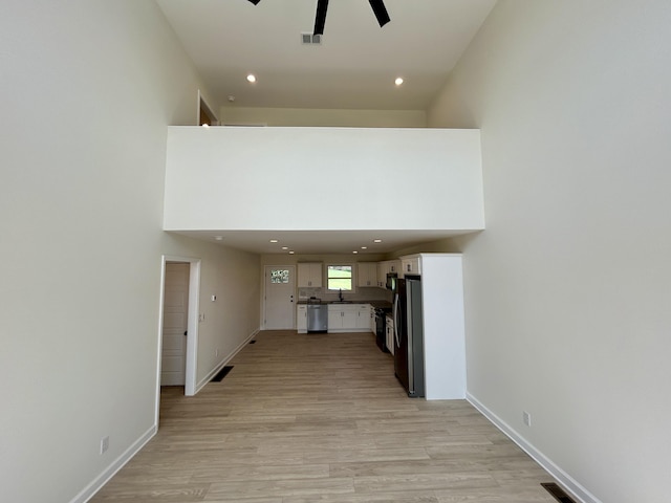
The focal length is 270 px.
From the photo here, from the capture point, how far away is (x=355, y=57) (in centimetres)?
403

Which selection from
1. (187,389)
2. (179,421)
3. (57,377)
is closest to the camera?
(57,377)

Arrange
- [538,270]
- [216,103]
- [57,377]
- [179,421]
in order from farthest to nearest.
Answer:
[216,103]
[179,421]
[538,270]
[57,377]

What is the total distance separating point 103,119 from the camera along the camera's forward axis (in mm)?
2207

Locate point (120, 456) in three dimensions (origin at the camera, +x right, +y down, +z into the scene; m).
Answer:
(-1.95, 1.85, 2.42)

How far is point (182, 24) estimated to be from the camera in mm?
3357

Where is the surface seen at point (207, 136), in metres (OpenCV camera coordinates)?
(-1.54, -1.38, 3.22)

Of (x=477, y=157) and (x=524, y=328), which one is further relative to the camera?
(x=477, y=157)

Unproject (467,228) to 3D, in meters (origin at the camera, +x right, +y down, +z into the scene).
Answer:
(1.66, -0.28, 3.38)

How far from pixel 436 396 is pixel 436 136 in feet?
11.4

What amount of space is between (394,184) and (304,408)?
3093mm

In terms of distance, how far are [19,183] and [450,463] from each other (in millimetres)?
3845

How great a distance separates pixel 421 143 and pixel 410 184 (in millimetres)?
555

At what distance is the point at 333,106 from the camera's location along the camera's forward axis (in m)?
5.48

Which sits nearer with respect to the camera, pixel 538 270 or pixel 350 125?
pixel 538 270

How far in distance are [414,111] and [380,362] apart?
524cm

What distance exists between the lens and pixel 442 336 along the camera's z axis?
3.82 m

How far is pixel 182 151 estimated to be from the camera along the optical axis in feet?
10.5

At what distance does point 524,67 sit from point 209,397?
5.44 metres

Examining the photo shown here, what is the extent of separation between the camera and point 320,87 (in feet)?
15.8

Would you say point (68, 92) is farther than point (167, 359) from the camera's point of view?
No

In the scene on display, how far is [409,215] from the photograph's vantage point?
3.29 m

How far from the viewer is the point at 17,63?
5.11ft
